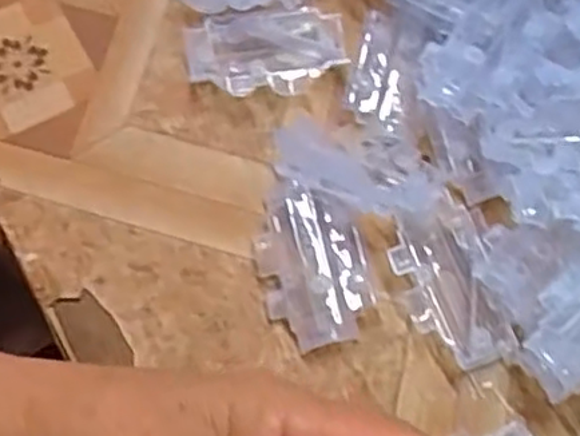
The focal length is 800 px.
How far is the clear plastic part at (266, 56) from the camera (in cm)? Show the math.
Endpoints: (186, 63), (343, 37)
Actual size ≈ 7.1 cm
Size in pixels = √((343 - 186)² + (63 - 37)²) = 159 px
Distance = focal length · actual size / size in pixels = 800 · 7.1 / 159 = 35.7 cm
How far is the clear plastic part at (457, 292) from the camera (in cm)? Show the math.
Endpoints: (443, 188), (500, 357)
Actual size ≈ 7.1 cm
Size in pixels = √((500 - 443)² + (357 - 188)²) = 178 px
Distance = focal length · actual size / size in pixels = 800 · 7.1 / 178 = 31.9 cm
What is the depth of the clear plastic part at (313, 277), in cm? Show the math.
Endpoints: (290, 180), (331, 343)
Actual size ≈ 6.7 cm
Size in pixels = √((331 - 290)² + (343 - 180)²) = 168 px
Distance = focal length · actual size / size in pixels = 800 · 6.7 / 168 = 31.9 cm
